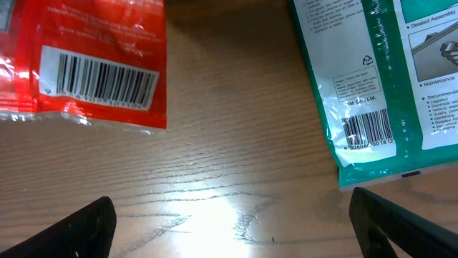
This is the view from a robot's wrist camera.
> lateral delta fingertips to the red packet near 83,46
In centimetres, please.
left: 5.9 centimetres
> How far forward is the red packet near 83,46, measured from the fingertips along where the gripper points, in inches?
1.1 inches
